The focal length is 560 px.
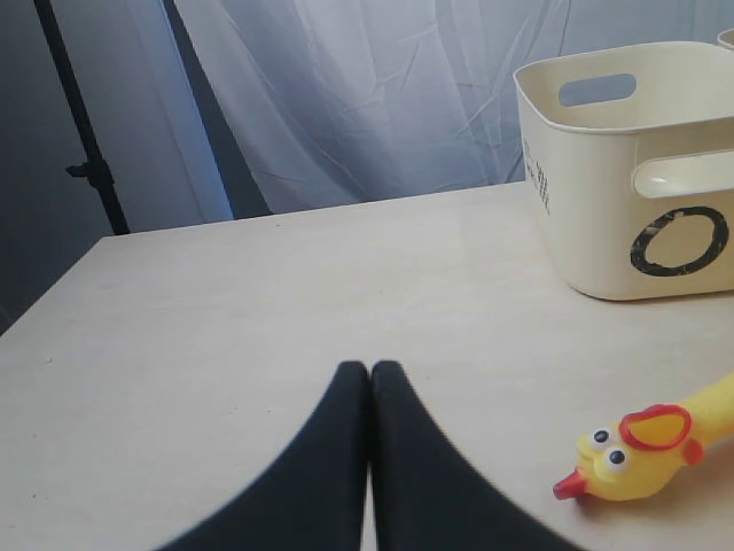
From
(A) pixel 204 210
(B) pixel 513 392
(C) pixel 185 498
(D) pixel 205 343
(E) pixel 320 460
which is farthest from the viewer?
(A) pixel 204 210

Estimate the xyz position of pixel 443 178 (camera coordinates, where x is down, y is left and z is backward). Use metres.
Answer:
(-0.110, -0.121, -0.872)

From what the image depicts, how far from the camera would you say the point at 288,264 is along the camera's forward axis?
597 millimetres

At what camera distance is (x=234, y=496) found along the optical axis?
1.132ft

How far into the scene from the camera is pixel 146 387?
455 millimetres

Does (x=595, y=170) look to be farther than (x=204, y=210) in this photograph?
No

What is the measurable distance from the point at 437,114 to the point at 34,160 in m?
0.737

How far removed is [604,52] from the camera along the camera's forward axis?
1.895ft

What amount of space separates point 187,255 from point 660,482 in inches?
20.85

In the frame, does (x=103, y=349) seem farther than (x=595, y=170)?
Yes

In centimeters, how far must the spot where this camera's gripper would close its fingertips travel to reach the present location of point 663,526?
24.4

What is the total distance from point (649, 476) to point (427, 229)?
369 mm

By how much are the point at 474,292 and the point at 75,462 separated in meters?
0.330

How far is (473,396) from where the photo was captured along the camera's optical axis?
15.09 inches

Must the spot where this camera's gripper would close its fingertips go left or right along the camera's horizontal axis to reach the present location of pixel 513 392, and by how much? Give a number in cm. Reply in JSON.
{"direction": "right", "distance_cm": 9.8}

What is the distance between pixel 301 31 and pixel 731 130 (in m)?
0.600

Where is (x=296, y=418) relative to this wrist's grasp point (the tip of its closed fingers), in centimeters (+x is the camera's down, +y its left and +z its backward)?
(8.6, 5.0, -27.5)

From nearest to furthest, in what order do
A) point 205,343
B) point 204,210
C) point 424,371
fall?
point 424,371 < point 205,343 < point 204,210

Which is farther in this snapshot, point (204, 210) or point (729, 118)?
point (204, 210)

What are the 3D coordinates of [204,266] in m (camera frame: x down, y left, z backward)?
(0.019, 0.178, -0.625)

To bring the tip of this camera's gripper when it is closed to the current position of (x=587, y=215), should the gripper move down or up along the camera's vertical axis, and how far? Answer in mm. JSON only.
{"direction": "up", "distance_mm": 57}

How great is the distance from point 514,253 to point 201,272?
330 mm

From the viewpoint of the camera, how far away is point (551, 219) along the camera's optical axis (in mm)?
468

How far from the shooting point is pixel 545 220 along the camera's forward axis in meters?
0.499

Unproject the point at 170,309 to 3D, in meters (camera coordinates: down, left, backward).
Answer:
(0.058, 0.192, -0.557)

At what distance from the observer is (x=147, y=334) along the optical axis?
20.62 inches

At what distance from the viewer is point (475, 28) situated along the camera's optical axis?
29.49 inches
